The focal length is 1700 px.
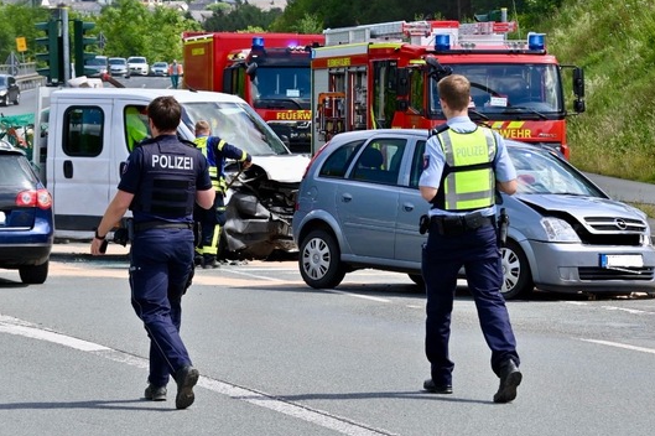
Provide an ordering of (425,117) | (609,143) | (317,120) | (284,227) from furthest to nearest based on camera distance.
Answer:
(609,143)
(317,120)
(425,117)
(284,227)

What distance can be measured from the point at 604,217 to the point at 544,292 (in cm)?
154

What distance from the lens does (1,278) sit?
700 inches

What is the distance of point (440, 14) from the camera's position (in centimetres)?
7271

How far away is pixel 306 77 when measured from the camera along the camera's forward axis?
3227cm

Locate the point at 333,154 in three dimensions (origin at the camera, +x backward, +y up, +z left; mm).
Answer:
(-16915, 636, -62)

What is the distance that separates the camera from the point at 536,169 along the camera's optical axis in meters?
16.1

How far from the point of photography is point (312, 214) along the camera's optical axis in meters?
16.8

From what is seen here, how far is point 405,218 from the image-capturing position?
51.7 feet

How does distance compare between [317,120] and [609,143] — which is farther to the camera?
[609,143]

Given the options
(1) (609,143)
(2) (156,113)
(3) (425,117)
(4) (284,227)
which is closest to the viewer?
(2) (156,113)

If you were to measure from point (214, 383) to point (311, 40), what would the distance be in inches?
989

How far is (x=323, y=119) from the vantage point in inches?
1132

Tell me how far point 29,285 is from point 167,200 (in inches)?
313

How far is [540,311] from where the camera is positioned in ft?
47.4

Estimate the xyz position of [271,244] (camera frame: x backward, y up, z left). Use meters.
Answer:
(-20.02, -0.31, 0.66)

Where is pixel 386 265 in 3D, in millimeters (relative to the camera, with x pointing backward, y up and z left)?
(-15975, -448, -559)

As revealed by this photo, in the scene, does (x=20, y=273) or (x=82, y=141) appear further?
(x=82, y=141)

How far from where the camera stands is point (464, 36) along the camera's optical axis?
2552cm

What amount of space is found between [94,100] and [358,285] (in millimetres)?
5273

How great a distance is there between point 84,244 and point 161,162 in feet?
50.0

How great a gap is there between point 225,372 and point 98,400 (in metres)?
1.36

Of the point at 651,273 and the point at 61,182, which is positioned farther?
the point at 61,182
